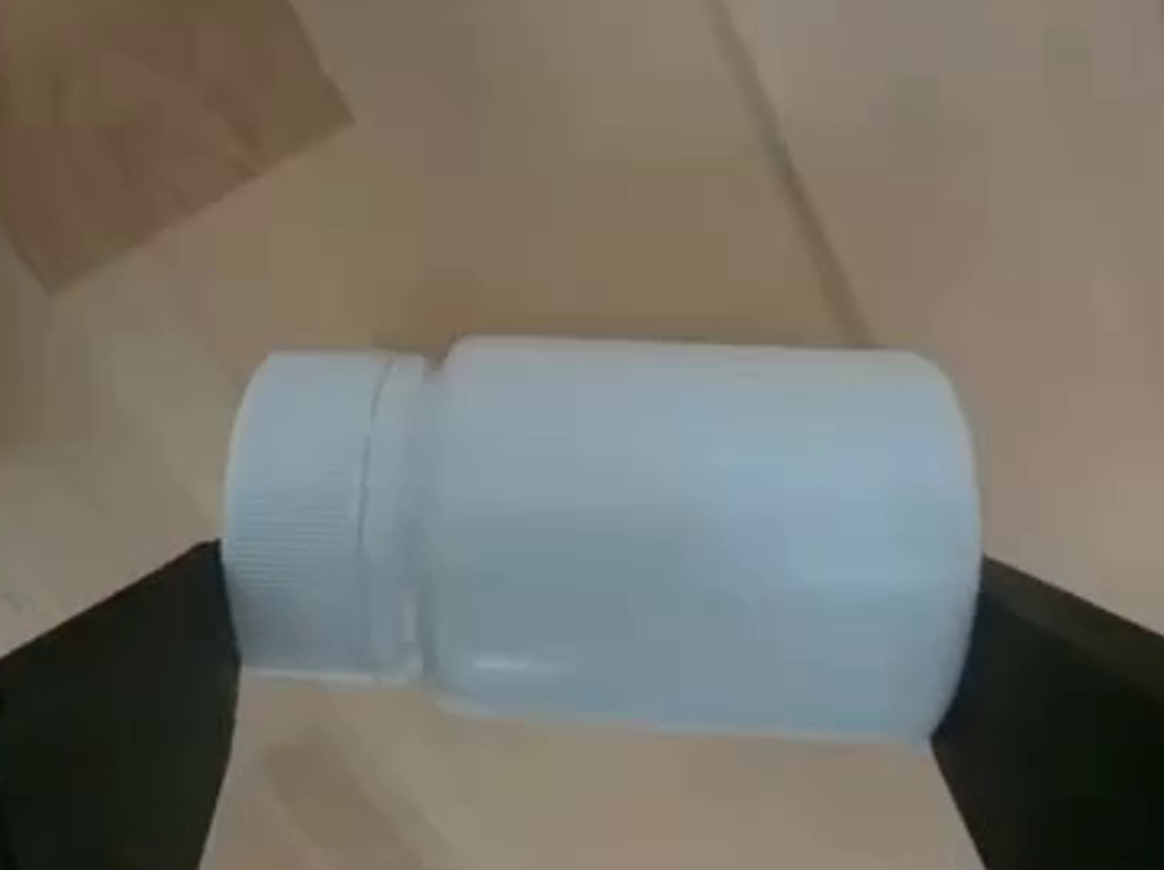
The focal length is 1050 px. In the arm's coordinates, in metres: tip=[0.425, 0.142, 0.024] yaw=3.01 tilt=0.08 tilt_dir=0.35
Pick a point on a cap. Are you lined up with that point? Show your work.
Cap: at (320, 488)
Going straight down, the gripper lands at: (580, 579)
Offset right in the image: about -0.025 m
Offset up in the image: about 0.014 m
Image right, in the arm's axes = (cos(yaw), sin(yaw)) = (cos(3.01), sin(3.01)) = (-0.991, 0.131)
Image up, in the arm's axes = (-sin(yaw), cos(yaw)) = (-0.131, -0.991)
Move = offset right * image right + offset up * image up = -0.025 * (-0.991, 0.131) + 0.014 * (-0.131, -0.991) = (0.023, -0.017) m
New position = tip + move = (0.425, 0.142) + (0.023, -0.017) = (0.448, 0.125) m
Length of the move = sqrt(0.023^2 + (-0.017)^2) = 0.029 m
Lined up (within 0.02 m)? 0.029 >= 0.02, so no
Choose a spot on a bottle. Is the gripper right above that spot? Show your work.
Bottle: at (562, 526)
Going straight down, the gripper lands at: (580, 579)
Offset right in the image: about -0.003 m
Offset up in the image: about 0.013 m
Image right, in the arm's axes = (cos(yaw), sin(yaw)) = (cos(3.01), sin(3.01)) = (-0.991, 0.131)
Image up, in the arm's axes = (-sin(yaw), cos(yaw)) = (-0.131, -0.991)
Move = offset right * image right + offset up * image up = -0.003 * (-0.991, 0.131) + 0.013 * (-0.131, -0.991) = (0.001, -0.013) m
New position = tip + move = (0.425, 0.142) + (0.001, -0.013) = (0.426, 0.129) m
Length of the move = sqrt(0.001^2 + (-0.013)^2) = 0.013 m
Lined up (within 0.02 m)? 0.013 < 0.02, so yes
